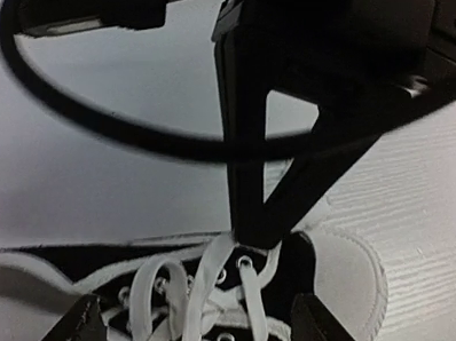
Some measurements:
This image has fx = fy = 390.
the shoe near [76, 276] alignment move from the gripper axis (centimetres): left 5.0 and down 3.3
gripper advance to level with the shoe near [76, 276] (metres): 0.040
